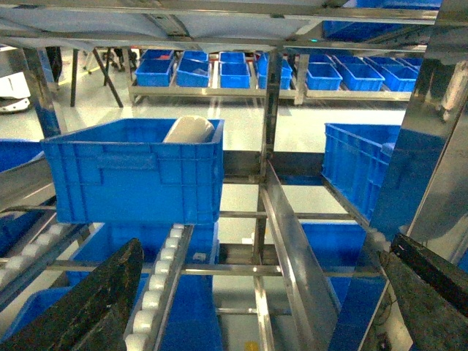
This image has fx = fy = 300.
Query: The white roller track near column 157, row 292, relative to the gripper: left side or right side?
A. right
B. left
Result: B
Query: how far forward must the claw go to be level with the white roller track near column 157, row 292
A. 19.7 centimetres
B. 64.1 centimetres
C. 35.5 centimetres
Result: A
